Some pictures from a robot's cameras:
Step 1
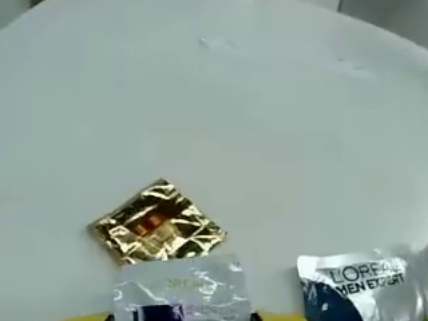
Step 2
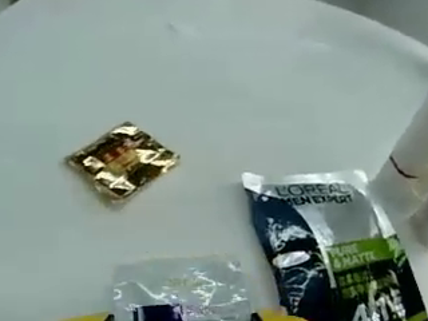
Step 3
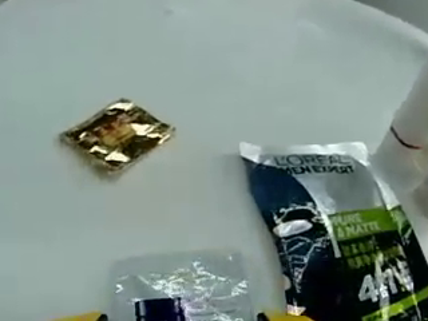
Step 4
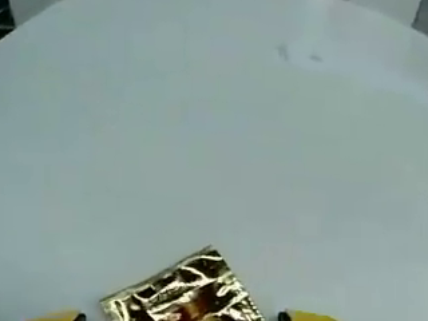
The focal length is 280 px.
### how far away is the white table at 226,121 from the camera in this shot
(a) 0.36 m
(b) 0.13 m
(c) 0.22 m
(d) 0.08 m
(c) 0.22 m

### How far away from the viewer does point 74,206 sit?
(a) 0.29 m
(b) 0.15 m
(b) 0.15 m

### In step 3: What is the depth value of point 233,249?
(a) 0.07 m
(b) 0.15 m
(b) 0.15 m

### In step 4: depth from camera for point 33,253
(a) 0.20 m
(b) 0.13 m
(b) 0.13 m

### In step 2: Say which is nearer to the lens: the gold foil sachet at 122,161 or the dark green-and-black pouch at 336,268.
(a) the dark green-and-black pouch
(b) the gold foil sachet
(a) the dark green-and-black pouch

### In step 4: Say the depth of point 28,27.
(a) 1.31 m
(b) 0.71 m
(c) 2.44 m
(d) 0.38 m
(d) 0.38 m

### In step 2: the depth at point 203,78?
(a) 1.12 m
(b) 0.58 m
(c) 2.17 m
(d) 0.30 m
(d) 0.30 m

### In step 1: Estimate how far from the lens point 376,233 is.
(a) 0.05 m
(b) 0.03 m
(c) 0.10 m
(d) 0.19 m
(d) 0.19 m

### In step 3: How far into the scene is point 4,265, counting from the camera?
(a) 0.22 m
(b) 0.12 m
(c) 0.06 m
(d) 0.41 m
(b) 0.12 m

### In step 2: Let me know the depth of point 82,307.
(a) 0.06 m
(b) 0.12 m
(b) 0.12 m

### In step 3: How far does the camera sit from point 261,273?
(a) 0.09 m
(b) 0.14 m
(b) 0.14 m

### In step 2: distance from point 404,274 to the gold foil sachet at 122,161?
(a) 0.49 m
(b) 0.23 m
(b) 0.23 m

